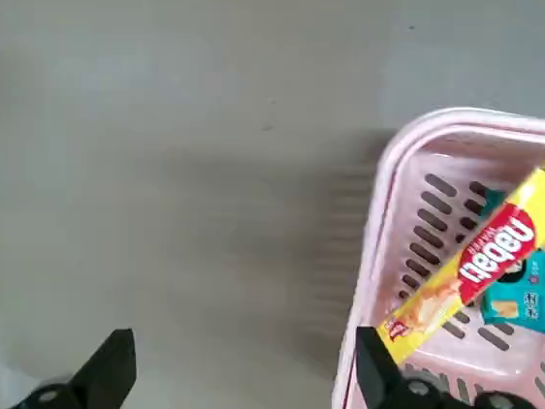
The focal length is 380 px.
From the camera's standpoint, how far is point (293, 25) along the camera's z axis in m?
0.391

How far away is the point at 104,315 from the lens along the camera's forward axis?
542 mm

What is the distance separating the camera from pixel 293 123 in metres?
0.410

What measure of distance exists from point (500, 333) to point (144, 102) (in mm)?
475

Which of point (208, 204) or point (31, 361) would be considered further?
point (31, 361)

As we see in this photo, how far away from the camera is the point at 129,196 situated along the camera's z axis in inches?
19.36

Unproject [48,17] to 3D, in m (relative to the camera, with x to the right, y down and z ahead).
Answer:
(-0.293, -0.244, 0.480)

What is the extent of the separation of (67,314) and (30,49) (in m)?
0.383

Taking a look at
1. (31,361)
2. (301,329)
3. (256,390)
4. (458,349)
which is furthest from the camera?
(31,361)

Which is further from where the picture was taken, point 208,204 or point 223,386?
point 223,386

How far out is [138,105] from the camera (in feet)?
1.521

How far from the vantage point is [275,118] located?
0.414m

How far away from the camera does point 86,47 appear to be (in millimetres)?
470

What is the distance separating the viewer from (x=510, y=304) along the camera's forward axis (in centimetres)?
34.2

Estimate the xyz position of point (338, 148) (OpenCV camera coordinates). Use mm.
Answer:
(70, -60, 400)

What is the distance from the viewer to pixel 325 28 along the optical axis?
1.253ft

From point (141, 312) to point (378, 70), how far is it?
43.2 centimetres

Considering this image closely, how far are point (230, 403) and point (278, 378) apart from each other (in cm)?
8.5

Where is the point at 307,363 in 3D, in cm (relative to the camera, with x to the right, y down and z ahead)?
(4.3, 19.3, 45.7)

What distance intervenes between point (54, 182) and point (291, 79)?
0.367m

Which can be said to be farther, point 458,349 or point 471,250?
point 458,349

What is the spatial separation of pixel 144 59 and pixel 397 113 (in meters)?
0.303

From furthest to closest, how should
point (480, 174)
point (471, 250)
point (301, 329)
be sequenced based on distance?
point (301, 329)
point (480, 174)
point (471, 250)
